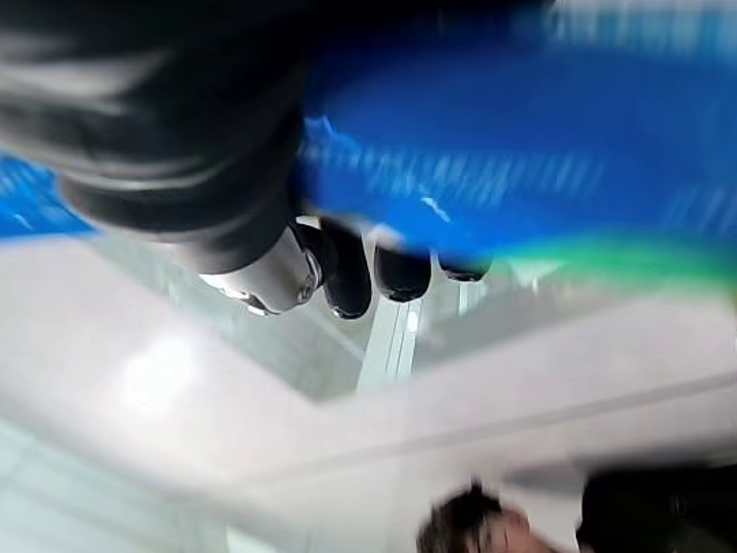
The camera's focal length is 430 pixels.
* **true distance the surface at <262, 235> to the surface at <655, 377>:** 0.610 m.
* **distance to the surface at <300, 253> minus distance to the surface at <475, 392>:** -0.546 m.
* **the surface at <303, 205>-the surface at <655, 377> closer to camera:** The surface at <303, 205>.
